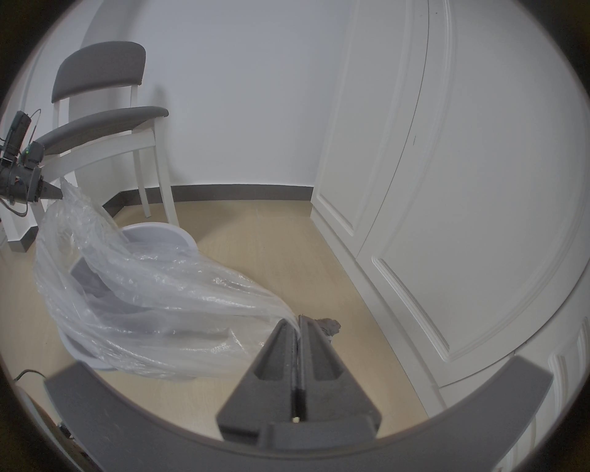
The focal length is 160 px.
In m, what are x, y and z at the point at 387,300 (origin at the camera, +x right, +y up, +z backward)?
(0.222, -0.152, -0.331)

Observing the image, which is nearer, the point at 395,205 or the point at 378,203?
the point at 395,205

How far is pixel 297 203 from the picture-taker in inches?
36.11

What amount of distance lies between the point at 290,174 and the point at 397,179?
635 millimetres

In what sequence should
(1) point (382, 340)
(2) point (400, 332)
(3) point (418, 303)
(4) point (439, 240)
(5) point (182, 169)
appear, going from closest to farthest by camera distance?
1. (4) point (439, 240)
2. (3) point (418, 303)
3. (2) point (400, 332)
4. (1) point (382, 340)
5. (5) point (182, 169)

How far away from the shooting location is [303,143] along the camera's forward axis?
2.487 feet

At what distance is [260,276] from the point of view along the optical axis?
0.463 metres

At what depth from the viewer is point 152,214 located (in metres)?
0.615

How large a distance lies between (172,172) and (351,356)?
1022mm

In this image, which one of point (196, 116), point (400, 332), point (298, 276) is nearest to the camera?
point (400, 332)

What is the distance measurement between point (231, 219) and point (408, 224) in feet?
2.149

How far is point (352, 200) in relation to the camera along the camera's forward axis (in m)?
0.460

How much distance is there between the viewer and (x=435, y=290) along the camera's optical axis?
0.223 m

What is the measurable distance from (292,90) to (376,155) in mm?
574

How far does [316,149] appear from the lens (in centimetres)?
79.2

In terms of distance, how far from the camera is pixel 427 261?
244 millimetres

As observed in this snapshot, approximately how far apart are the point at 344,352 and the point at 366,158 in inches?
19.52

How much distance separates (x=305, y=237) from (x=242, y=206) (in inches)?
14.67

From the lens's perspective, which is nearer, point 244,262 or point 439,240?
point 439,240

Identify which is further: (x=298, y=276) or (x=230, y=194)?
(x=230, y=194)

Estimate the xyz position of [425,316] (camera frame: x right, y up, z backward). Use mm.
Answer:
(257, -156, -237)

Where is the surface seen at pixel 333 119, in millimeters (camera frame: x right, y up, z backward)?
(146, 442, -511)

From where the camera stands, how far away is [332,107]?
1.667 feet
